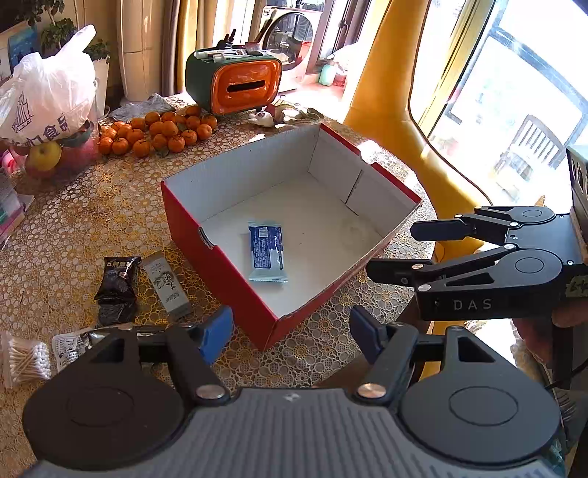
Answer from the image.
Which is closest to the camera between the red box at pixel (221, 265) and point (105, 69)?
The red box at pixel (221, 265) is nearer the lens.
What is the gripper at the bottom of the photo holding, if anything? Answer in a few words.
Nothing, its jaws are open
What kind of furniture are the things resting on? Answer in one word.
Table
Work out how far point (402, 384) is from the red box at pixel (221, 265).
Just about 21.5 cm.
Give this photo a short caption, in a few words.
Robot gripper above a cluttered table
